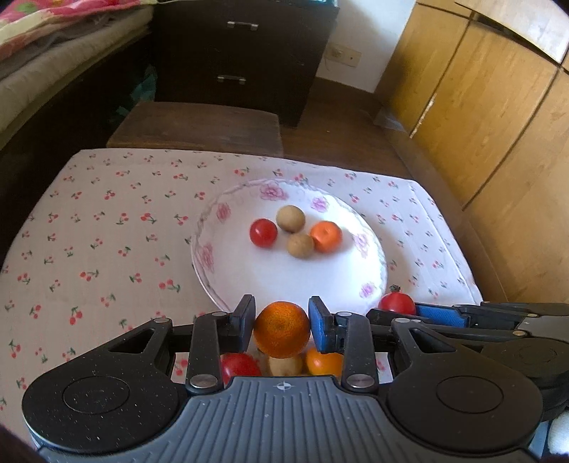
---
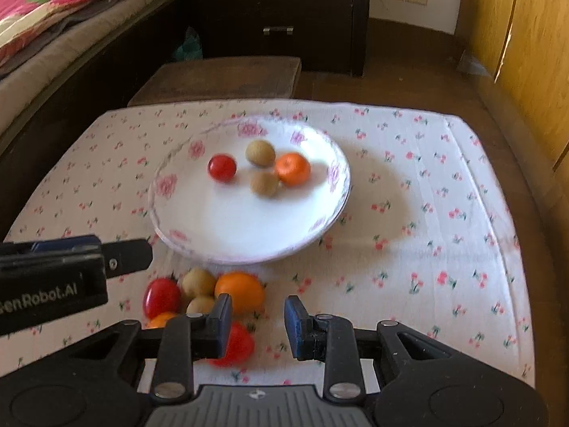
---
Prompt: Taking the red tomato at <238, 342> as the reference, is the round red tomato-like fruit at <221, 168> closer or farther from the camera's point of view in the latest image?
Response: farther

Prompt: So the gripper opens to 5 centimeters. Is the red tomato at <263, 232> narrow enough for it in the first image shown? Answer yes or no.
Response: Yes

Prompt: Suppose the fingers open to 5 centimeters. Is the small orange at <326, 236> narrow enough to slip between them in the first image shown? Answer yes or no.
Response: Yes

